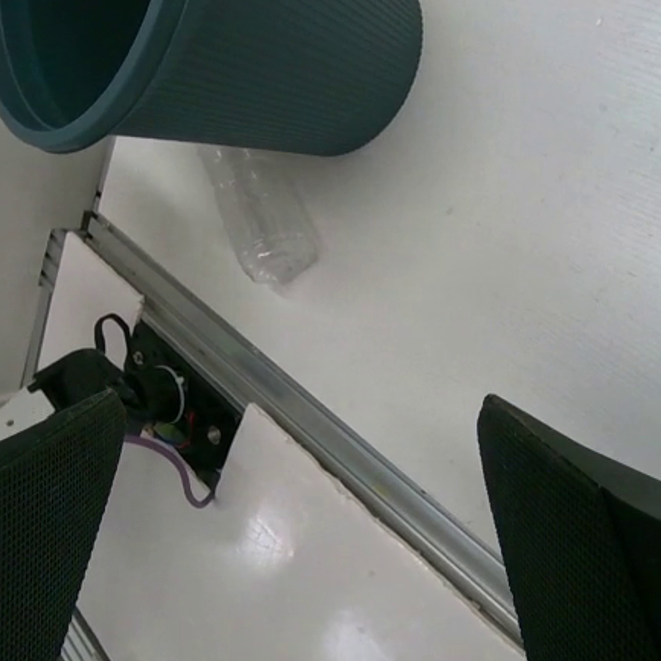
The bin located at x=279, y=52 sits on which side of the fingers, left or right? Left
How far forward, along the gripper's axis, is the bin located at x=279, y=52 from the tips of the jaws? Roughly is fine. 26 cm
